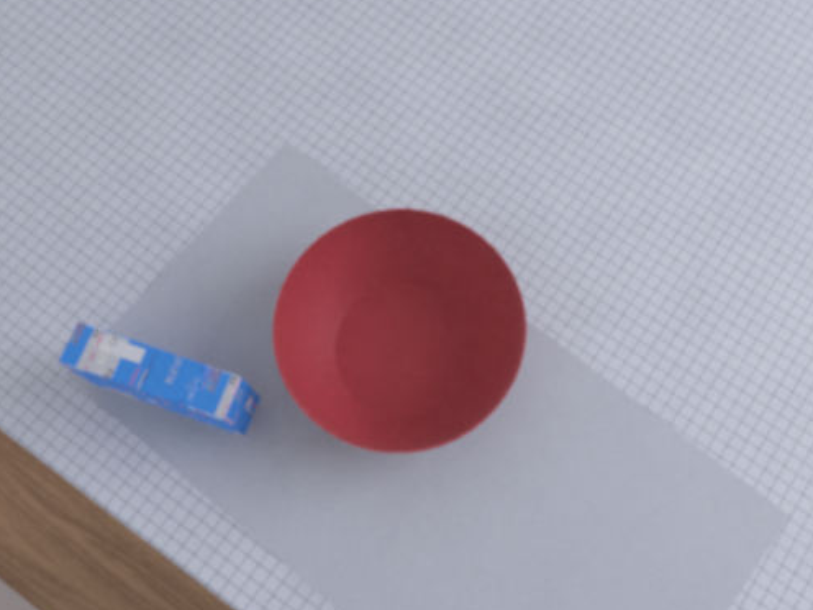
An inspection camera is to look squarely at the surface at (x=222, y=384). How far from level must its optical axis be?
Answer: 90 degrees
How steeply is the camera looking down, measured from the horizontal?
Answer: 72 degrees
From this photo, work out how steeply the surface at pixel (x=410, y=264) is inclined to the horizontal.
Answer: 47 degrees
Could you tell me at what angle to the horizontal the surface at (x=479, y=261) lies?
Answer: 66 degrees
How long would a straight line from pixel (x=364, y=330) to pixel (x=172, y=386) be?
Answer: 0.15 meters
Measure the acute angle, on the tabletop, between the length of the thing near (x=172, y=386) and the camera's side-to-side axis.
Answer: 20 degrees
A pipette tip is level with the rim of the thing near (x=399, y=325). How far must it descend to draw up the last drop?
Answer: 0.06 meters
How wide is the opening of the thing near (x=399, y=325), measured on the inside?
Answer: 0.17 meters
